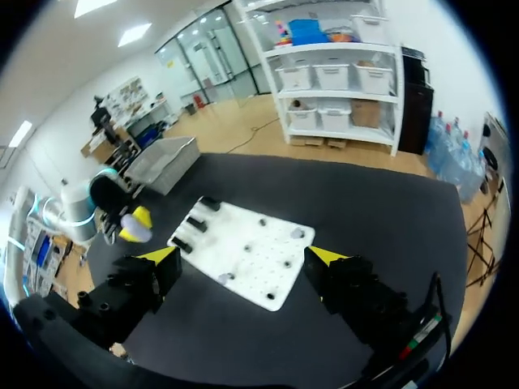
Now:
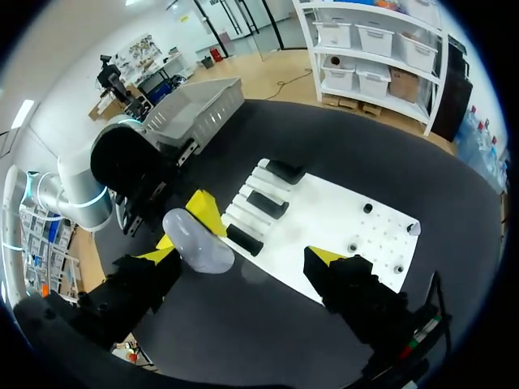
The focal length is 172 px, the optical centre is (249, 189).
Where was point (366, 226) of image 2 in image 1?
[260, 235]
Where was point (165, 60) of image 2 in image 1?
[151, 105]
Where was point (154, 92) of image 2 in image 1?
[142, 136]
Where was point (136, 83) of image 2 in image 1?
[125, 125]
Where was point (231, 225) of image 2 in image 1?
[175, 237]
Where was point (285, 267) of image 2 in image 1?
[205, 263]
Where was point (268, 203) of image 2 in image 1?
[196, 223]
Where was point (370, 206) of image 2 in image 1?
[262, 221]
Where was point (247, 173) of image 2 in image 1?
[192, 207]
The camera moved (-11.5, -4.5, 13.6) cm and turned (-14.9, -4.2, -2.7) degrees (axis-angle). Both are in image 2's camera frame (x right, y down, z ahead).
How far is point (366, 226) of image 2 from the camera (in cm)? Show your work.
Same point in image 1: (260, 235)
Lens distortion: too large to triangulate
Depth ≈ 18.8 cm
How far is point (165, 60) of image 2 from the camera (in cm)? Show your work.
Same point in image 1: (151, 105)
Lens distortion: too large to triangulate
Depth ≈ 275.7 cm
